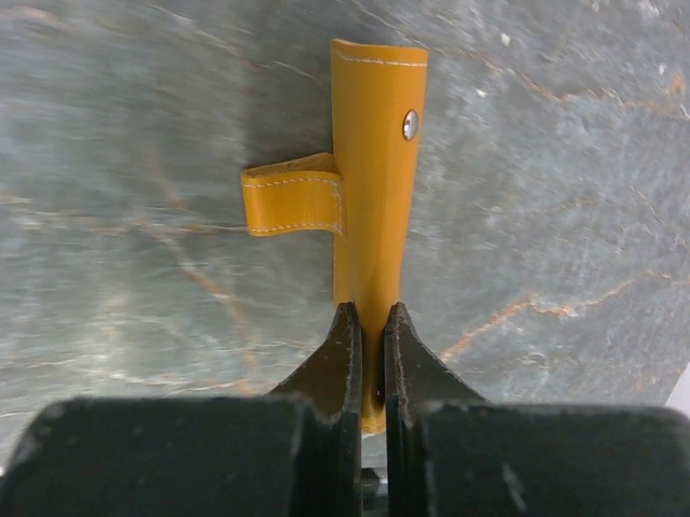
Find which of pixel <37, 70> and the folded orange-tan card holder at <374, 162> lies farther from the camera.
pixel <37, 70>

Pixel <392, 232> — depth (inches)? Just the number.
4.4

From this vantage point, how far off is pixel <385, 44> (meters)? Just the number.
0.169

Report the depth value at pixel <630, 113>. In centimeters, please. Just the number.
24.6

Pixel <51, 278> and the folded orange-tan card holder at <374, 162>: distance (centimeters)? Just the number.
10.8

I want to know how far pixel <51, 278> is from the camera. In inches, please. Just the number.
5.8

